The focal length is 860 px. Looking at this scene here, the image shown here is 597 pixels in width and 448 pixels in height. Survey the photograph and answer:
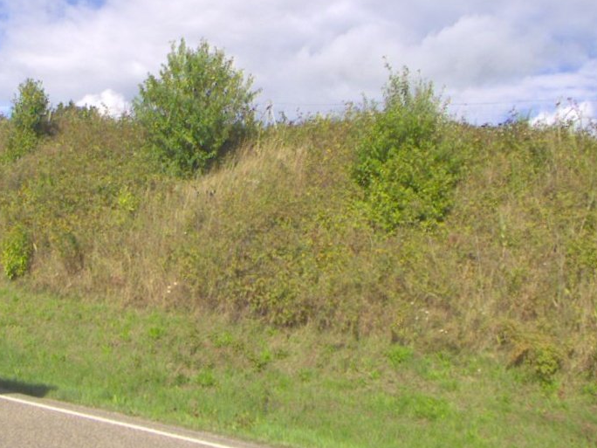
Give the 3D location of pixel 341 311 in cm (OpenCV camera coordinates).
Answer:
(74, 154, 1590)

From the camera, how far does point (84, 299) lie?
59.6ft

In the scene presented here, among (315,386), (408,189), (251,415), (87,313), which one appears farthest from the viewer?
(408,189)

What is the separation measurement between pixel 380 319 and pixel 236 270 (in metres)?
2.95

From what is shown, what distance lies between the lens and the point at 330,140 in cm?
2367

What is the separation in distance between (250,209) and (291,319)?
329 centimetres

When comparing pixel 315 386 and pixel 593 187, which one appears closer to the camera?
pixel 315 386

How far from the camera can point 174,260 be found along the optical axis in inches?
735

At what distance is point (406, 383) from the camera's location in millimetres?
14524

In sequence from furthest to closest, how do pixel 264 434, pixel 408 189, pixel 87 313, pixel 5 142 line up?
pixel 5 142
pixel 408 189
pixel 87 313
pixel 264 434

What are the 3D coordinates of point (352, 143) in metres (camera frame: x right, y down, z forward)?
(1.25, -1.91, 22.49)

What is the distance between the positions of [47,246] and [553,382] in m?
11.2

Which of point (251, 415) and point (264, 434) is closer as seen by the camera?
point (264, 434)

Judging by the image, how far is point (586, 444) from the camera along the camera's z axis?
1264 cm

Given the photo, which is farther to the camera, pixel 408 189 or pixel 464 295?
pixel 408 189

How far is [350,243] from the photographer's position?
17.8m

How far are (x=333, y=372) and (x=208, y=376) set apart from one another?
2155mm

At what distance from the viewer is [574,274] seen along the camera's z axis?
15768mm

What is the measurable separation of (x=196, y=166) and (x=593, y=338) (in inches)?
504

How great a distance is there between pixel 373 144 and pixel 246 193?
3.20 metres

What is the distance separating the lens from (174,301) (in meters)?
17.4

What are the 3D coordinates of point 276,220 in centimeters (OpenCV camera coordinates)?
(-52, -6, 1830)

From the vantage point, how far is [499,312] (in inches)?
629
